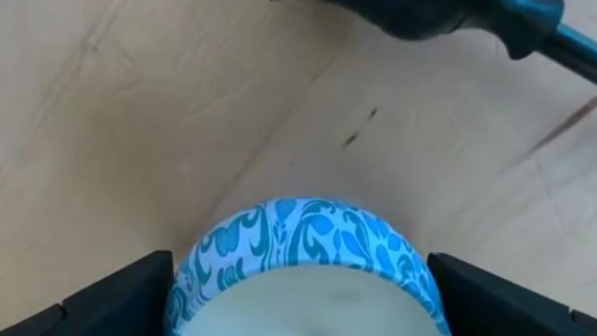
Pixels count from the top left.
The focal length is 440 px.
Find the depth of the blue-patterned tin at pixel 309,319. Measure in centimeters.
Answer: 9 cm from the camera.
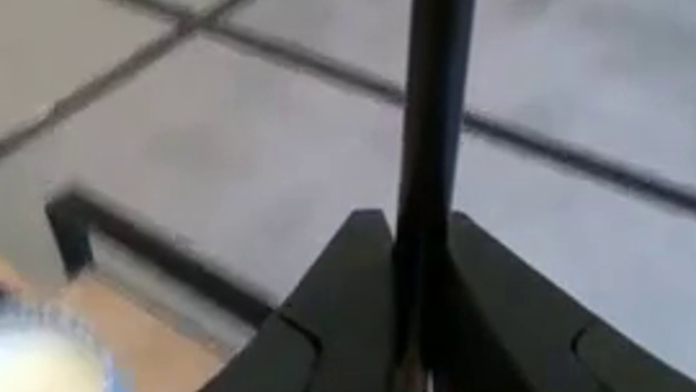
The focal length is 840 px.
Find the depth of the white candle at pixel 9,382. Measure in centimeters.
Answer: 20 cm from the camera.
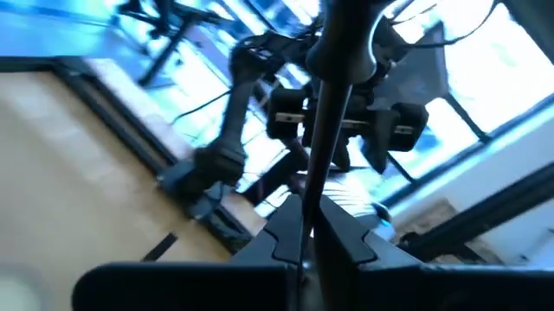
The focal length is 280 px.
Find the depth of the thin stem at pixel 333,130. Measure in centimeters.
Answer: 8 cm from the camera.
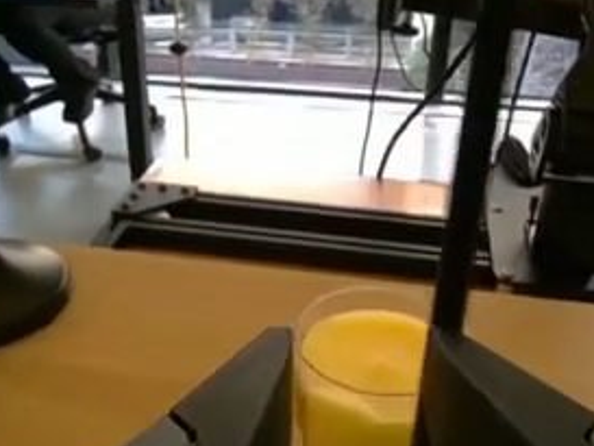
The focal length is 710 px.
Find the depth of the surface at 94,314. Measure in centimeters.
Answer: 27 cm from the camera.
